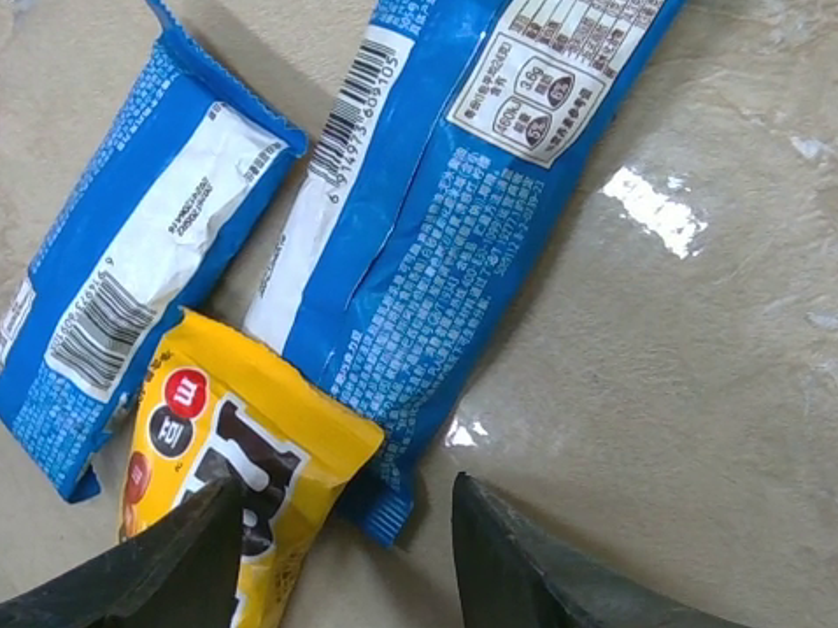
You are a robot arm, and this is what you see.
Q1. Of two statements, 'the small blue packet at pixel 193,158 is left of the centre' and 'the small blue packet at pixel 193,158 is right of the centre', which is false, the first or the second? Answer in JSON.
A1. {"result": "the second"}

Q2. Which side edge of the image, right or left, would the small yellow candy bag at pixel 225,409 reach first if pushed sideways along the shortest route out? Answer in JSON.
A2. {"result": "left"}

